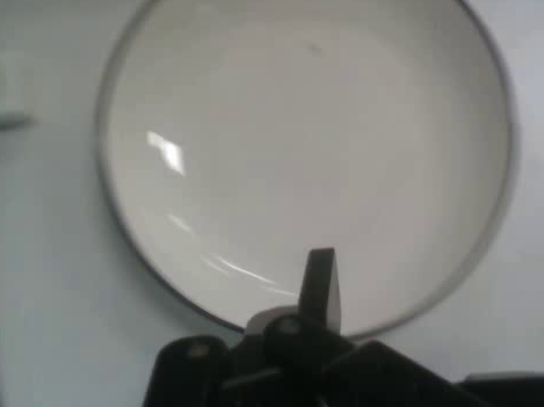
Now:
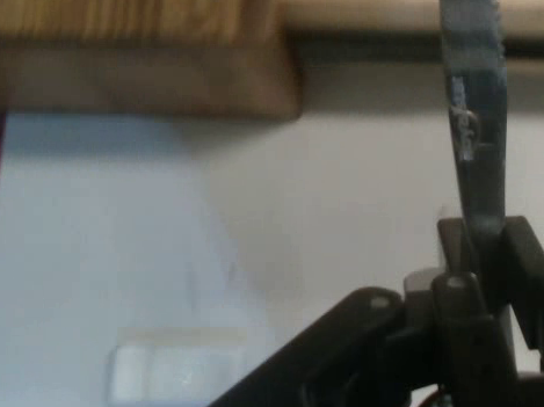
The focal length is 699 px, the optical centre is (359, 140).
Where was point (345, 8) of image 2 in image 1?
out of view
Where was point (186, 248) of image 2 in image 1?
out of view
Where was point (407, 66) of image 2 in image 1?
out of view
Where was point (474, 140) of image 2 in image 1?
out of view
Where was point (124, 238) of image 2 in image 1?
out of view
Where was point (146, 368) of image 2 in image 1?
out of view
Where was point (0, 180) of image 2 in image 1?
out of view
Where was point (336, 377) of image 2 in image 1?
on the gripper
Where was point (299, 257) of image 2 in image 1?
out of view
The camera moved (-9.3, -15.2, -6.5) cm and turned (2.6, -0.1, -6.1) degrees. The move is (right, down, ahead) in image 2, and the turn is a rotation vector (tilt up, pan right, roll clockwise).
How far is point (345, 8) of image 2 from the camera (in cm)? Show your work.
Same point in image 1: out of view, so can't triangulate
Depth ≈ 35.6 cm
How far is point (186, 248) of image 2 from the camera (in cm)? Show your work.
Same point in image 1: out of view, so can't triangulate
Depth ≈ 42.0 cm
